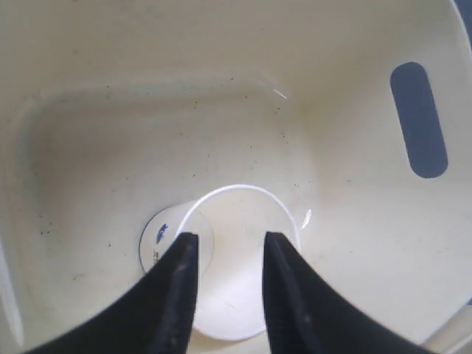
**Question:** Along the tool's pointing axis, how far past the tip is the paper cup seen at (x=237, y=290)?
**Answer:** About 7.9 cm, forward only.

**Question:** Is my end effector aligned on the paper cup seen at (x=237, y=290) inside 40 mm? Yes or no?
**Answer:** no

